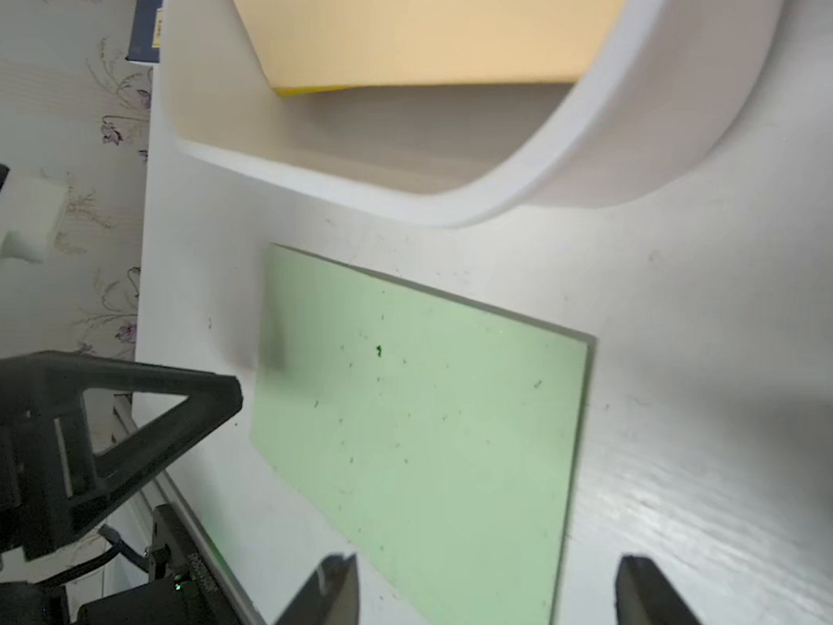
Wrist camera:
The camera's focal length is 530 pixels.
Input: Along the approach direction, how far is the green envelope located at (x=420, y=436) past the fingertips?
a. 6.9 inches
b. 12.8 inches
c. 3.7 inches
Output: c
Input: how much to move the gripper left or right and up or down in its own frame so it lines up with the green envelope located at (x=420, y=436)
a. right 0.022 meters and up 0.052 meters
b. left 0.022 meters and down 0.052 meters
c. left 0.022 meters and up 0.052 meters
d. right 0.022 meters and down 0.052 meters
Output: b
